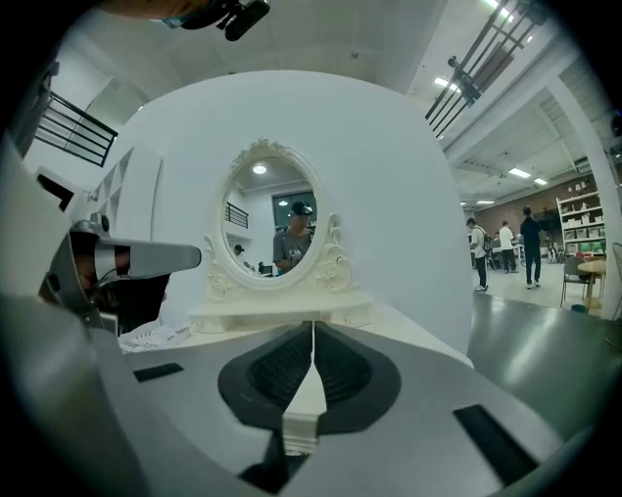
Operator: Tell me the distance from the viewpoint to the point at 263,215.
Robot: About 646 mm.
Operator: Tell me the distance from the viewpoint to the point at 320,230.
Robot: About 579 mm.
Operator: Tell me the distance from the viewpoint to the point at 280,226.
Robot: About 637 mm.
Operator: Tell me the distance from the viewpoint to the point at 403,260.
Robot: About 585 mm.
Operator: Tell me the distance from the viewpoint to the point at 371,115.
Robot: About 647 mm.
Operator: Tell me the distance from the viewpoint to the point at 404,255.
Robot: About 587 mm.
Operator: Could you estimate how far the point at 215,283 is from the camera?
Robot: About 596 mm.
